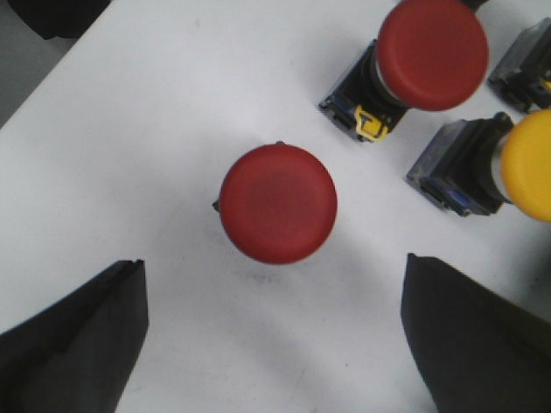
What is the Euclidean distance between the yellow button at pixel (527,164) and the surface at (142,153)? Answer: 0.16 m
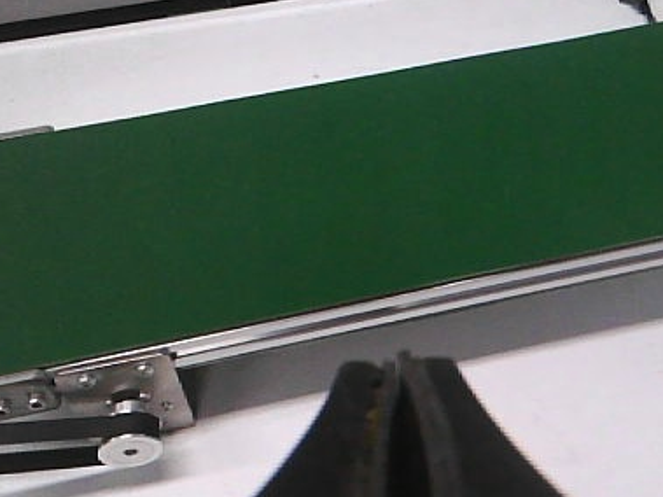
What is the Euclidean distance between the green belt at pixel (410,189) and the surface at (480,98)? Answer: 0.08 m
